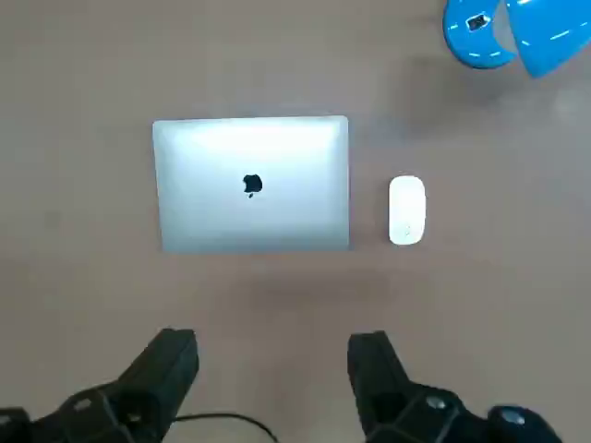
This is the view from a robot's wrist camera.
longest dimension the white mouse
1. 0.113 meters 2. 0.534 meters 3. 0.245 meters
1

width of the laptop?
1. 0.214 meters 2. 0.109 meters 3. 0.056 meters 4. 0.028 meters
1

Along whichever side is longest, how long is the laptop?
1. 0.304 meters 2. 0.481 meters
1

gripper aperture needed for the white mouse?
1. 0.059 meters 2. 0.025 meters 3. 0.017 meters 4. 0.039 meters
1

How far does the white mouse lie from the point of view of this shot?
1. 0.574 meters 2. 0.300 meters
1

